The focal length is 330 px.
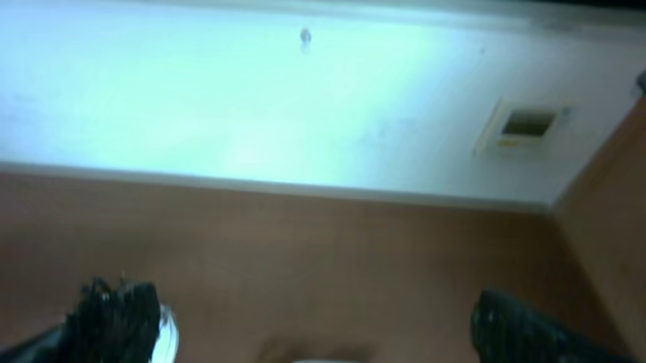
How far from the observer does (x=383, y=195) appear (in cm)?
74.9

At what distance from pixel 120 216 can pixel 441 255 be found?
645 millimetres

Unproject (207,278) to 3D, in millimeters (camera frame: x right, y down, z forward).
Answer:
(-198, 173, 576)

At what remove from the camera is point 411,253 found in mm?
644

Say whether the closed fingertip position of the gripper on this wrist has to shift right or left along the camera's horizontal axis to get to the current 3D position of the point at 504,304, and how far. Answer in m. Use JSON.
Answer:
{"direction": "right", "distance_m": 0.046}

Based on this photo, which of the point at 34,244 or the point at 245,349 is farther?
the point at 34,244

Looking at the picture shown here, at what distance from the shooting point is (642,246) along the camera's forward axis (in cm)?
55.1

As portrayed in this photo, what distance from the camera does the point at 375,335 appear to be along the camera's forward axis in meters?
0.529

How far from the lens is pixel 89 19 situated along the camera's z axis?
0.504 meters

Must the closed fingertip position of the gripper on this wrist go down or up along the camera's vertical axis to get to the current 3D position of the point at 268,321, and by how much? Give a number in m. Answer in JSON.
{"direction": "down", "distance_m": 0.194}

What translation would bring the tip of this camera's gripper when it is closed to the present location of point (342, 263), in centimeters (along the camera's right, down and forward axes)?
(4.3, 12.1, 52.3)

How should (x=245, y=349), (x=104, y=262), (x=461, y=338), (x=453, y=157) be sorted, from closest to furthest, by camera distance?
(x=245, y=349), (x=461, y=338), (x=104, y=262), (x=453, y=157)

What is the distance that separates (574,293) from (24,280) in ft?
3.214

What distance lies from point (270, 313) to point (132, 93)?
1.513ft

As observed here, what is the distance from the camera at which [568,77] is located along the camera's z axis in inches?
21.40

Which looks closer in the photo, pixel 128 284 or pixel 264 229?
pixel 128 284

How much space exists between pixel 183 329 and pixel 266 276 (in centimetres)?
15.5

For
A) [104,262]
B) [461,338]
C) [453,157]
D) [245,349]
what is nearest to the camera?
[245,349]

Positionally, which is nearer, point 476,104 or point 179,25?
point 179,25

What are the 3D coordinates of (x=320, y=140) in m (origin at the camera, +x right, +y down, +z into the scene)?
(0.001, -0.080, 0.654)

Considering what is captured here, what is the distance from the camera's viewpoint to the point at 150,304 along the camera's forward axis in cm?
9.1

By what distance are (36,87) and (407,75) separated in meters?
0.664

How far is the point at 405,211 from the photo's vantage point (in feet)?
2.369

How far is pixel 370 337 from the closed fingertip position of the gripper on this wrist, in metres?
0.490

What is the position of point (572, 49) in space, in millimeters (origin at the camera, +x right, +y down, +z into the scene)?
(399, -207, 512)

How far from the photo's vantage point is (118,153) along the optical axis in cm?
69.5

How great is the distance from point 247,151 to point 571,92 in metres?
0.605
